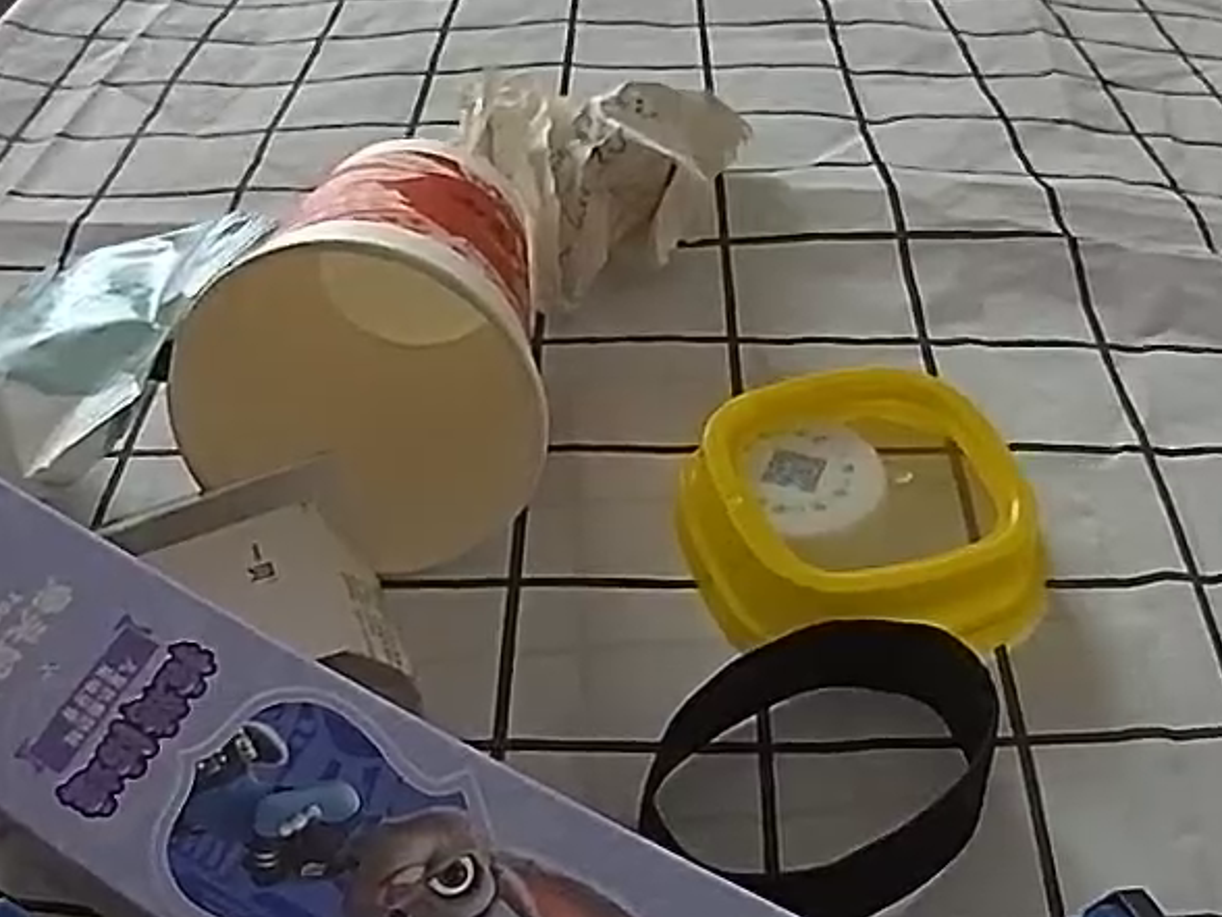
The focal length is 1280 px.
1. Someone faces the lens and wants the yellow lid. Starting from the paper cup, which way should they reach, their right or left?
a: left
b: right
a
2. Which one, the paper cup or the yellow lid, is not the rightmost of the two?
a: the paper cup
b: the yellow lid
a
